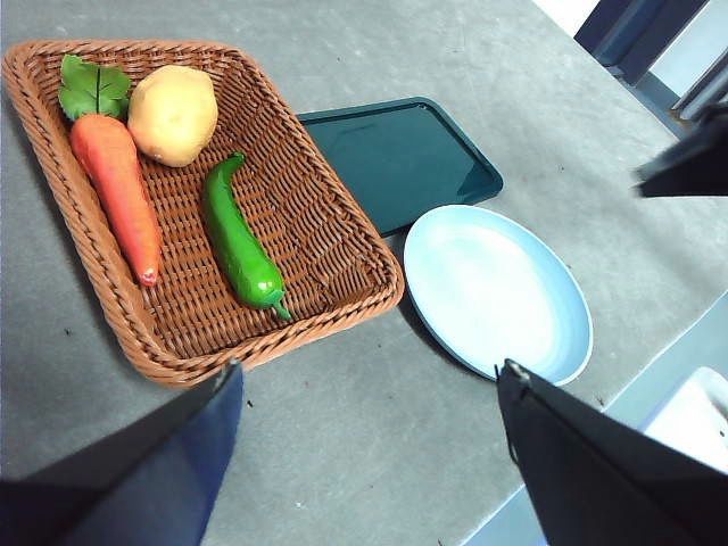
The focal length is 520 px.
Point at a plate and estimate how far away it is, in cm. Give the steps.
Location: (501, 290)
Edges: (418, 219), (575, 377)
Apparent size = sqrt((575 - 418)^2 + (377 - 219)^2) = 223 px
True size: about 19.9 cm
Depth = focal length * true size / apparent size = 520 * 19.9 / 223 = 46.4 cm
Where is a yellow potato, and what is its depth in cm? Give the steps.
Location: (174, 114)
Edges: (172, 65), (172, 166)
Apparent size = 166 - 65 = 101 px
True size: about 8.1 cm
Depth = focal length * true size / apparent size = 520 * 8.1 / 101 = 41.7 cm
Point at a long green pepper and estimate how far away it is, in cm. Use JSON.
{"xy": [240, 243], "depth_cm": 36.6}
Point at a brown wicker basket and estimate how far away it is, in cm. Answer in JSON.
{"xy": [342, 286], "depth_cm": 40.2}
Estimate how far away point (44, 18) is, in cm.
47.9
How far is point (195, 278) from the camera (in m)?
0.370
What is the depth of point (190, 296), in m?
0.361
